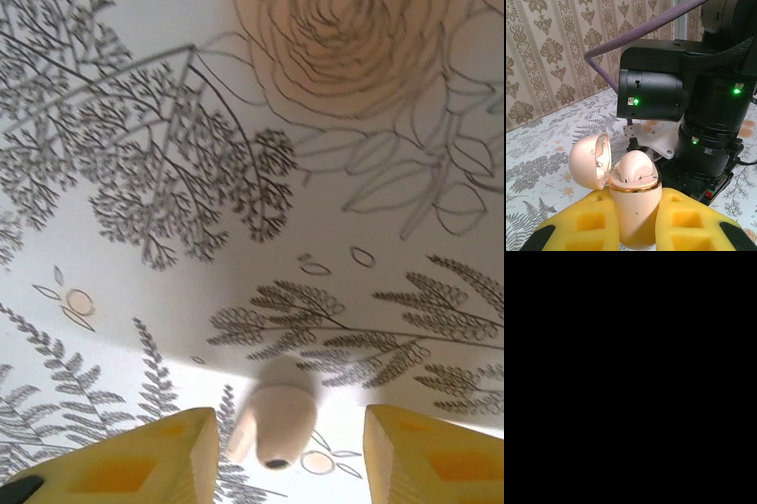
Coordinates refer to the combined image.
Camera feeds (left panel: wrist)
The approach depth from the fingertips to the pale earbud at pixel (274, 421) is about 0.6 cm.
